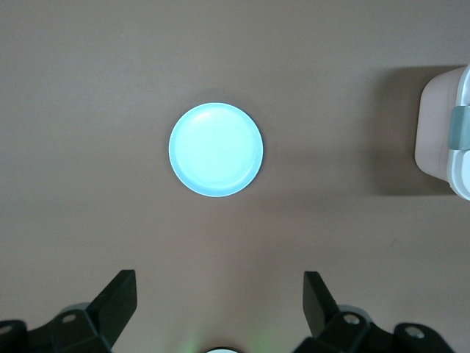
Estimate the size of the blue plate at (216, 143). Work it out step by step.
True size ≈ 18.5 cm
Opposite edges: (215, 103), (215, 196)
Size in pixels = 196 − 103 = 93 px
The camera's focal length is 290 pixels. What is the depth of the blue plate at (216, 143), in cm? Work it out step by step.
Depth = focal length × true size ÷ size in pixels = 290 × 18.5 ÷ 93 = 57.7 cm
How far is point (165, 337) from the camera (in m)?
0.669
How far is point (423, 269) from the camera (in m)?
0.633
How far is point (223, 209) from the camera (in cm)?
60.5
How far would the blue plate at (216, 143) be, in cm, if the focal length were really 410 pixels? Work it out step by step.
Depth = focal length × true size ÷ size in pixels = 410 × 18.5 ÷ 93 = 81.6 cm
